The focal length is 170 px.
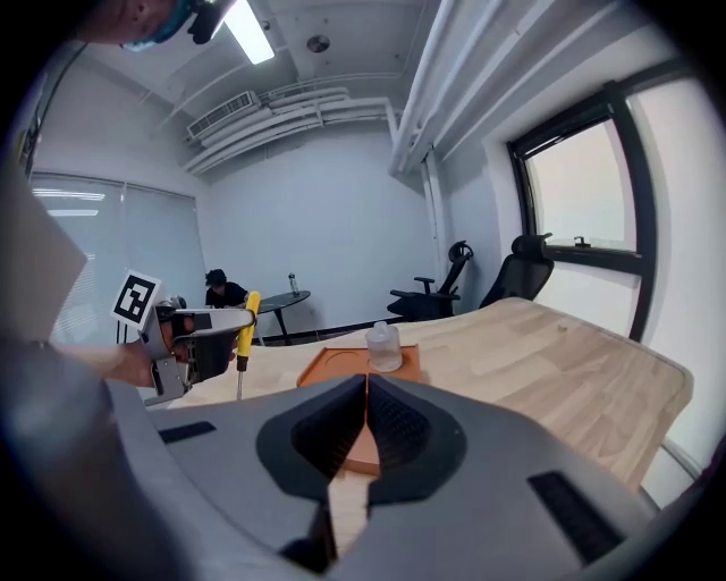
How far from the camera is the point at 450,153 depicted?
1.349m

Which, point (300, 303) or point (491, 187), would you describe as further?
point (300, 303)

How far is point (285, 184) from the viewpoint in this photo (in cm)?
187.8

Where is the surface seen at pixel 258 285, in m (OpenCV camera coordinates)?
(-1.482, -0.077, 2.138)

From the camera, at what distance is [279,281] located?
2.146 m

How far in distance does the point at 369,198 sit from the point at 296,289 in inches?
55.18

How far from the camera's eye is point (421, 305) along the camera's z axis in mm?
1535

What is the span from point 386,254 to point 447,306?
1085mm

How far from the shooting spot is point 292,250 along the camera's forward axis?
6.769ft

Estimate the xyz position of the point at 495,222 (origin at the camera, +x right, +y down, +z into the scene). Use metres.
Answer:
(0.968, -0.510, 1.059)

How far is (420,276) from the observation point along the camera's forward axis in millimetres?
2171

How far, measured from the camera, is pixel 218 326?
0.167 metres

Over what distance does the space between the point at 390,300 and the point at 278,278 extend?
4.986ft

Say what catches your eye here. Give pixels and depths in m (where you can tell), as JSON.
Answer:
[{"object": "large window", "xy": [579, 217]}, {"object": "person", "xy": [221, 289], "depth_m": 1.513}, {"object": "round table", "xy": [278, 301]}]

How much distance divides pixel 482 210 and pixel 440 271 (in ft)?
2.468

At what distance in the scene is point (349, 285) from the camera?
2.189 meters

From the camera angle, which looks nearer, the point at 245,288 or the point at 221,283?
the point at 221,283

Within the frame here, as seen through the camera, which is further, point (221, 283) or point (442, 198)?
point (442, 198)
